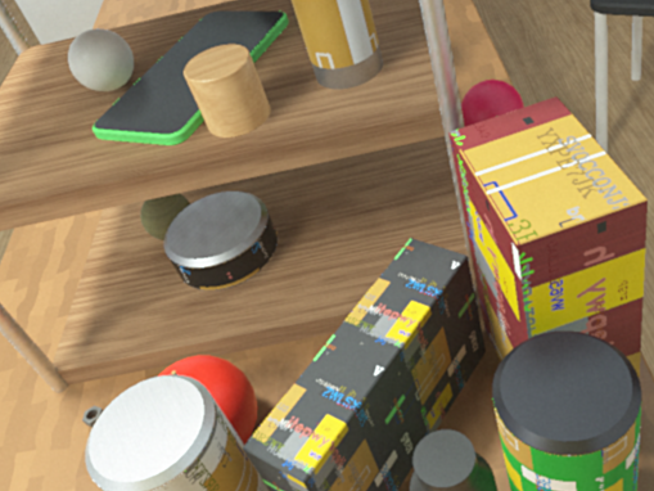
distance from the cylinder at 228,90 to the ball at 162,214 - 21.3 cm.
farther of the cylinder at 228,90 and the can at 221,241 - The can.
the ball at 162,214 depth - 61.2 cm.
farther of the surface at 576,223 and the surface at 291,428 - The surface at 291,428.
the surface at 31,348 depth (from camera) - 54.2 cm.
